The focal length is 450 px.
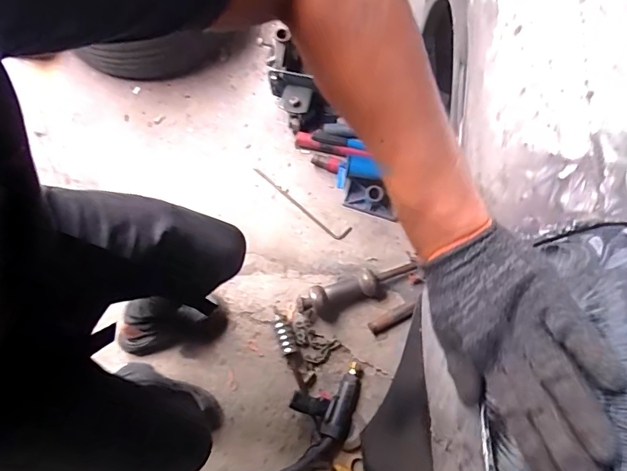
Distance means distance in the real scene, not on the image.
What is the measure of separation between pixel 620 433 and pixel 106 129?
1.52 meters

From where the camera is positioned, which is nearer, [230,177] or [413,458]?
[413,458]

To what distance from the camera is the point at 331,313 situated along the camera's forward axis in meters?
1.22

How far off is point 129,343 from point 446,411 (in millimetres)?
977

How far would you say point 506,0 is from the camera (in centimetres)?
43.0

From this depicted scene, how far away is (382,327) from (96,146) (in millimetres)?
1040

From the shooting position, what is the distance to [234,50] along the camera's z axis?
1525 millimetres

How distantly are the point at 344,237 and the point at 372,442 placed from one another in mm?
544

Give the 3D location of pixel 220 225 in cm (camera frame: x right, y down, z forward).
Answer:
(-17.2, -1.9, 82.9)

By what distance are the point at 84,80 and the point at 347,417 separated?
4.448 feet

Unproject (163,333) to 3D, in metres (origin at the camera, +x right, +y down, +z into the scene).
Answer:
(-0.404, 0.263, 1.202)

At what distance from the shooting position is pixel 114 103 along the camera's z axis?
4.880 feet

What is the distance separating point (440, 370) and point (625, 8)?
0.32 metres

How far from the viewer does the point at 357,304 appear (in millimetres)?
1229

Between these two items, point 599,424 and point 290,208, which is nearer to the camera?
point 599,424

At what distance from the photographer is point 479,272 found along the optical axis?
1.053 ft

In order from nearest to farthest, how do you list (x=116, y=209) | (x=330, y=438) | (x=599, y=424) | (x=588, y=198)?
(x=599, y=424)
(x=588, y=198)
(x=116, y=209)
(x=330, y=438)

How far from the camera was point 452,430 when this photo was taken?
1.290 feet

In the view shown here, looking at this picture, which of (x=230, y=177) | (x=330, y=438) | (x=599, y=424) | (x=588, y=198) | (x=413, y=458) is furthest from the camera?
(x=230, y=177)

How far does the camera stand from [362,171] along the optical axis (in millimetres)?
1252

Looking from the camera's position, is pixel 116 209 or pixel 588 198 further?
pixel 116 209

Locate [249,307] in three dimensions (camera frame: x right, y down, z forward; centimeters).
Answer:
(-17.7, 20.1, 124.6)

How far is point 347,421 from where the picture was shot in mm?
1122
